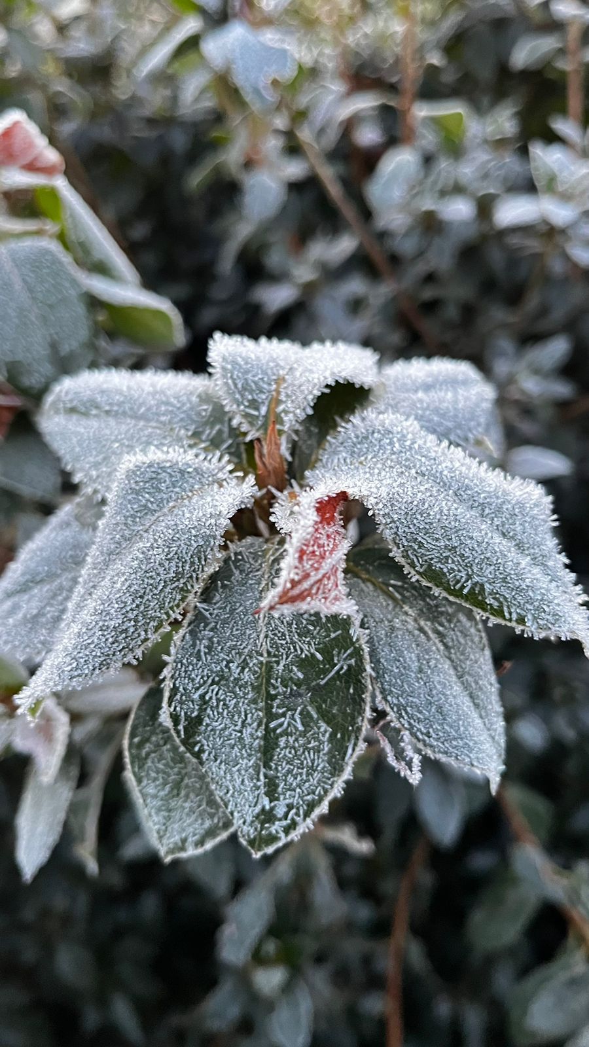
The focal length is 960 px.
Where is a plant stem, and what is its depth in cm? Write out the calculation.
Pixel: (362, 235)
Endpoints: (291, 125), (434, 351)
Apparent span = √((434 - 291)² + (351 - 125)²) = 267 px
True span ≈ 8.0 cm
Depth = focal length · true span / apparent span = 960 · 8.0 / 267 = 28.8 cm
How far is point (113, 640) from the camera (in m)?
0.128
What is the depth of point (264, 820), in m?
0.125
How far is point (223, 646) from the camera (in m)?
0.135
